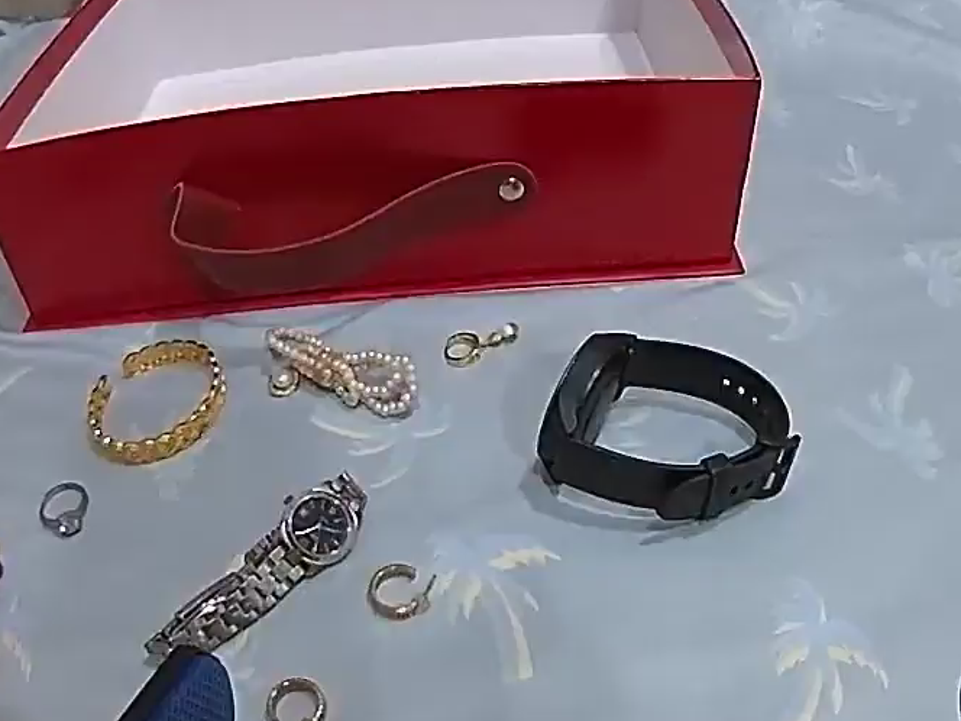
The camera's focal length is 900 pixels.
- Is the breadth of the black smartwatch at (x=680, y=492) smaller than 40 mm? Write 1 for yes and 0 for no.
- 0
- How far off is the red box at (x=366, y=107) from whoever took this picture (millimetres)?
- 306 mm
